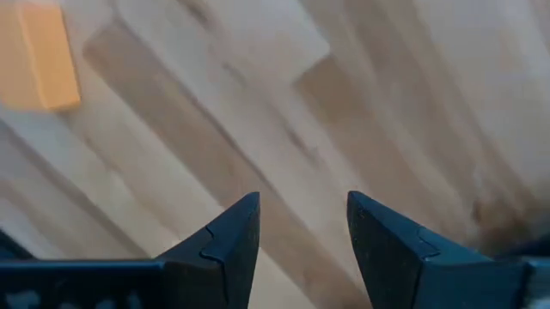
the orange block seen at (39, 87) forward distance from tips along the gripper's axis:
2.6 inches
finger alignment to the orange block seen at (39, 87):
Left by 5.9 inches; up by 1.4 inches
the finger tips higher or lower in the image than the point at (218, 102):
Lower
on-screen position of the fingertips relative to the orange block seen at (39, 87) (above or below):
Below
